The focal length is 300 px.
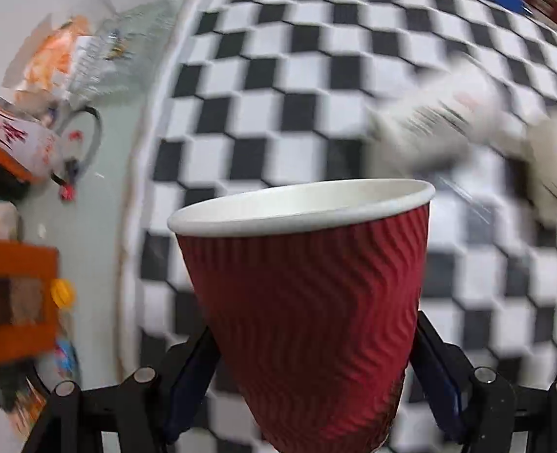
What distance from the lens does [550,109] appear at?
0.23 m

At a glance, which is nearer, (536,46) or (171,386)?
(171,386)

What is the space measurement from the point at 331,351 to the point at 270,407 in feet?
0.12

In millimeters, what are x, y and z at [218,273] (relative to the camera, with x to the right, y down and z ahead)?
(-15, 12, 73)

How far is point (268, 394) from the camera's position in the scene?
0.284ft

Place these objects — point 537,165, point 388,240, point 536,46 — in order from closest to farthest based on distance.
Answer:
point 388,240 → point 537,165 → point 536,46

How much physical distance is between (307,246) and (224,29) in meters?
0.35

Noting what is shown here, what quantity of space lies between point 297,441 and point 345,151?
0.743 feet

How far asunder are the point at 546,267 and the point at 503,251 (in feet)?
0.20

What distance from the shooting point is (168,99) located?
30.0 cm

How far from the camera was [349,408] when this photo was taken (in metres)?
0.08

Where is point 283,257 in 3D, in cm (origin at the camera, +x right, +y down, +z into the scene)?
(0.1, 0.7, 6.3)

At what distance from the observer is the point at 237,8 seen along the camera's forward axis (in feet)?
1.02

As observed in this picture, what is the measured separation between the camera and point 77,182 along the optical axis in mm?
310

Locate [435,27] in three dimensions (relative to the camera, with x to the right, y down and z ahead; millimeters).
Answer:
(177, -240, 263)

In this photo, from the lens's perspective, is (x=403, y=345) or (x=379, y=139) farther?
(x=379, y=139)

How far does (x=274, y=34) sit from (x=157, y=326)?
0.33 metres

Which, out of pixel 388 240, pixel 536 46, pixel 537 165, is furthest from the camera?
pixel 536 46

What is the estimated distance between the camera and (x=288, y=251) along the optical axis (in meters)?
0.06

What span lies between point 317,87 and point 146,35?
261 millimetres

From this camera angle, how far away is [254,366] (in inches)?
3.27

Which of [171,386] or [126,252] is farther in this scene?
[126,252]

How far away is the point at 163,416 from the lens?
0.07 metres
